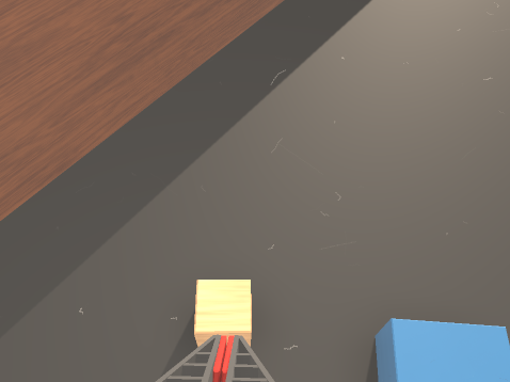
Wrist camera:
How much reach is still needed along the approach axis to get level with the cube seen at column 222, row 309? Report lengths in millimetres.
168 mm
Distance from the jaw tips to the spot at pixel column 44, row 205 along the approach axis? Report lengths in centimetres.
26.1 cm
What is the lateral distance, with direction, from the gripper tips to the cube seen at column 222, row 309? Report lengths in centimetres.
1.7 cm left
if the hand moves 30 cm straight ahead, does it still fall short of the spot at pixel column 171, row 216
No
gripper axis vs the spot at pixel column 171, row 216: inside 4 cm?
No
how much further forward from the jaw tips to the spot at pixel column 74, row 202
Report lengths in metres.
0.264 m
